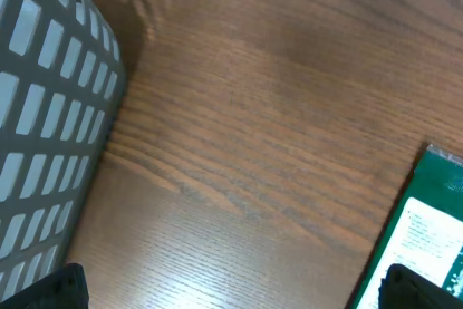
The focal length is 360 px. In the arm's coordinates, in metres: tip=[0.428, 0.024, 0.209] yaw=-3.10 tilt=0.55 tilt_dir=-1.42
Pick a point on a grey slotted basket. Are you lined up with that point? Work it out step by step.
Grey slotted basket: pixel (0, 78)
Where the gripper would land: (248, 217)
Gap right in the picture ≈ -0.104 m
Gap up in the picture ≈ 0.071 m
Picture right, in the arm's axes = (cos(yaw), sin(yaw)) = (cos(-3.10), sin(-3.10)) = (-0.999, -0.042)
Picture up, in the arm's axes = (-sin(yaw), cos(yaw)) = (0.042, -0.999)
Move = gap right × picture right + gap up × picture up = -0.104 × (-0.999, -0.042) + 0.071 × (0.042, -0.999) = (0.107, -0.067) m
Target = tip + move = (0.428, 0.024) + (0.107, -0.067) = (0.535, -0.043) m
Length of the move = √(0.107² + (-0.067)²) = 0.126 m
Lined up (within 0.02 m)? 0.126 ≥ 0.02, so no
